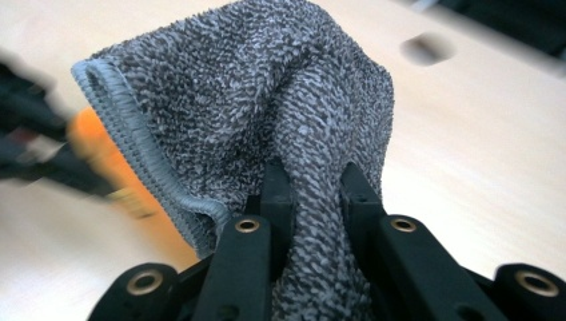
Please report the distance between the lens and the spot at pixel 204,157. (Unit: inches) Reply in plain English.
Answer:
Estimated at 3.8 in.
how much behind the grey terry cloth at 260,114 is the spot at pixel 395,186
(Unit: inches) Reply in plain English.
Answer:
The gap is 6.7 in.
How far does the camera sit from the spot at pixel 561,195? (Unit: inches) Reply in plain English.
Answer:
It's 11.2 in away.
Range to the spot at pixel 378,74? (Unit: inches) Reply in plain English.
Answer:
Maybe 5.7 in.
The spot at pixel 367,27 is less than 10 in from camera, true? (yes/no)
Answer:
no
